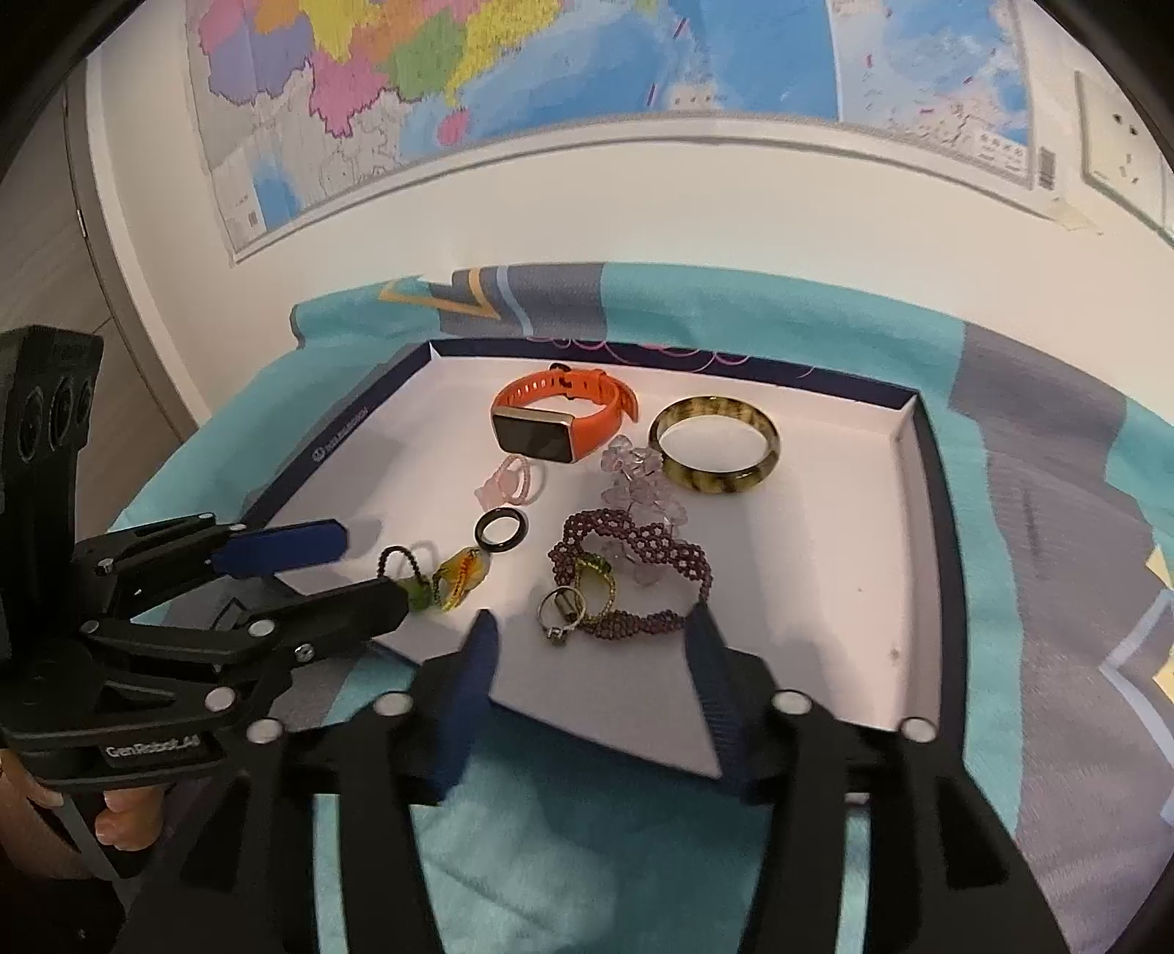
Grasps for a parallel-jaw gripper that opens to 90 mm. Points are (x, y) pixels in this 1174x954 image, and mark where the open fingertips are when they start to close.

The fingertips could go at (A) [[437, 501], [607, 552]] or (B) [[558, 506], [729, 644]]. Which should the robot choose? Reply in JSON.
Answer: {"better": "B", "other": "finger_hits_object"}

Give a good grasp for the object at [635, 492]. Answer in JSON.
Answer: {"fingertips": [[545, 549], [697, 503]]}

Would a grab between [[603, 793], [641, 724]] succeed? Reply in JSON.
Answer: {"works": true}

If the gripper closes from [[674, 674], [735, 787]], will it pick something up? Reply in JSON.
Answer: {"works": false, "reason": "misses"}

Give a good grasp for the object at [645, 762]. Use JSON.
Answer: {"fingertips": [[570, 784], [605, 707]]}

